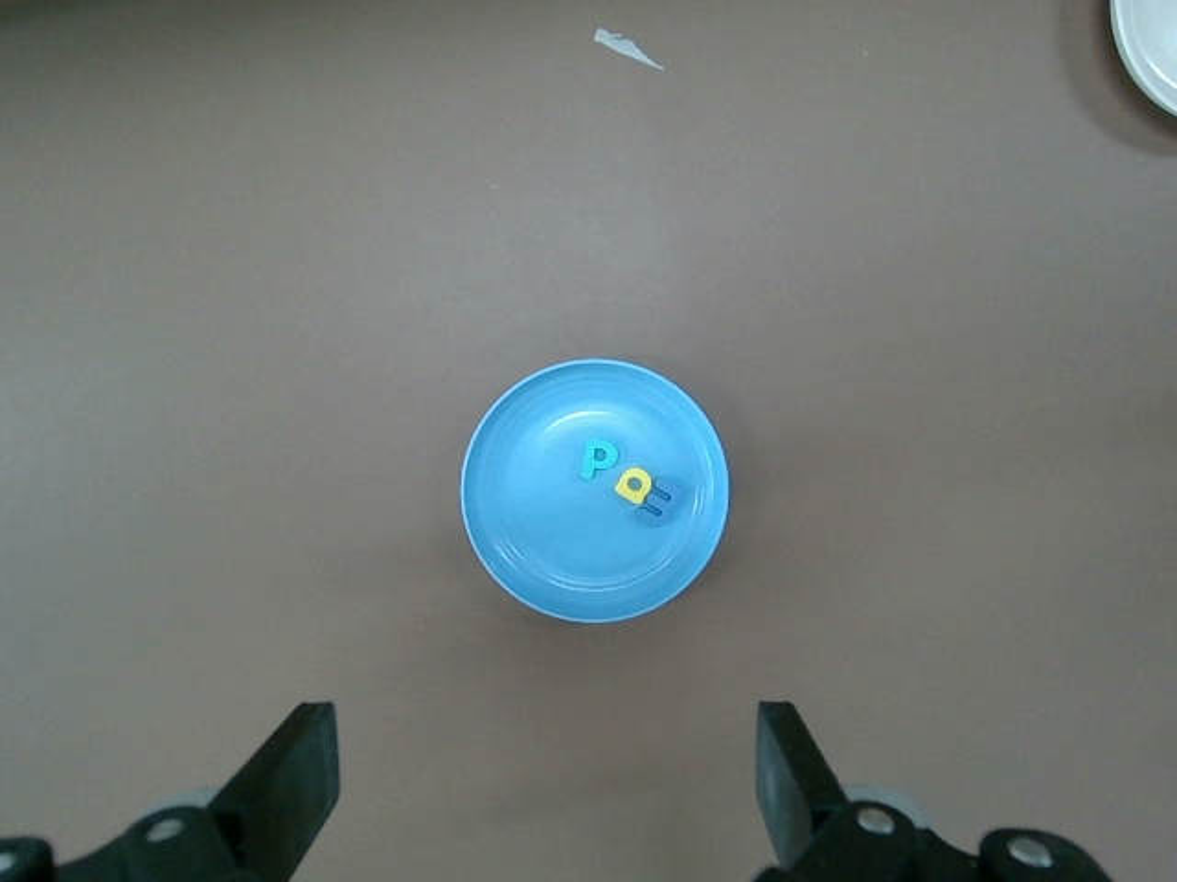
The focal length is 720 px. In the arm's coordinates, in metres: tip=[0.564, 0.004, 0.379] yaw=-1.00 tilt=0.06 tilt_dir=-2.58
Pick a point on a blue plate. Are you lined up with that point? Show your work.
Blue plate: pixel (545, 544)
Going straight down, the gripper lands at: (581, 455)
Error right in the picture ≈ -0.030 m
Error up in the picture ≈ -0.069 m
Picture right, in the arm's axes = (cos(yaw), sin(yaw)) = (cos(-1.00), sin(-1.00)) = (0.540, -0.841)
Picture up, in the arm's axes = (-sin(yaw), cos(yaw)) = (0.841, 0.540)
Move = error right × picture right + error up × picture up = -0.030 × (0.540, -0.841) + (-0.069) × (0.841, 0.540) = (-0.074, -0.012) m
Goal = tip + move = (0.564, 0.004) + (-0.074, -0.012) = (0.490, -0.008) m
Length of the move = √((-0.074)² + (-0.012)²) = 0.075 m
Lined up (within 0.02 m)? 0.075 ≥ 0.02, so no
